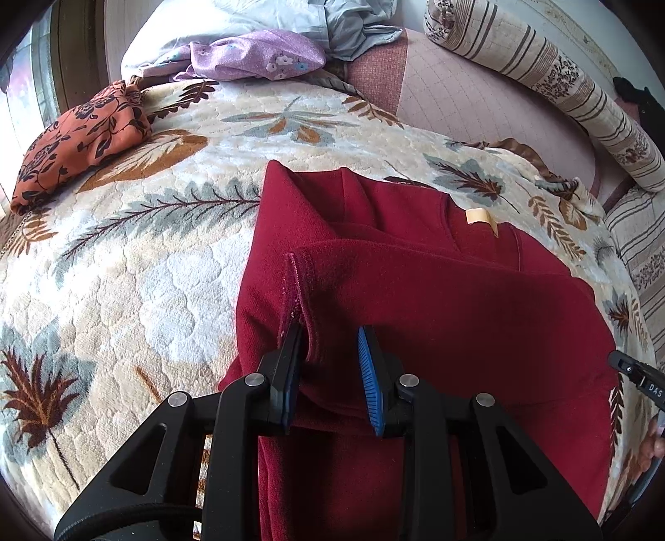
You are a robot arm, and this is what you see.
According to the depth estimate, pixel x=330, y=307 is 11.8 cm from the camera.
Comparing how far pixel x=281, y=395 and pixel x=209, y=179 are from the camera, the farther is pixel x=209, y=179.
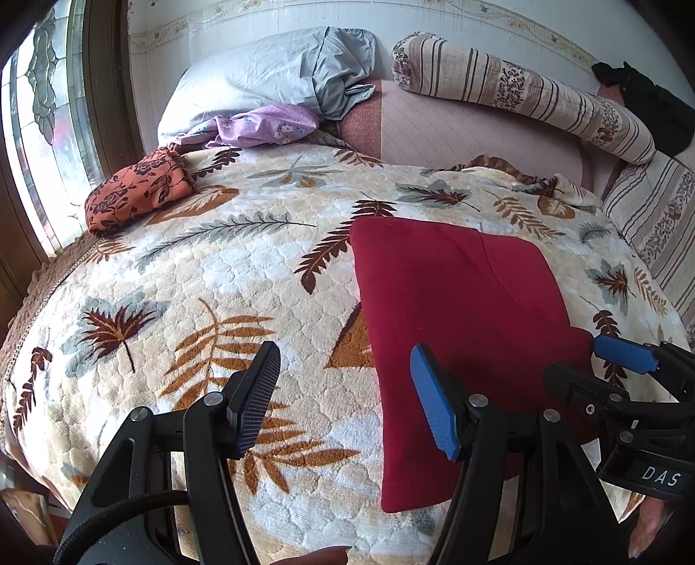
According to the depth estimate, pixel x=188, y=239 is 32.6 cm from the camera.
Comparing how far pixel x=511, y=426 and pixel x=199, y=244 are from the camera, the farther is pixel x=199, y=244.
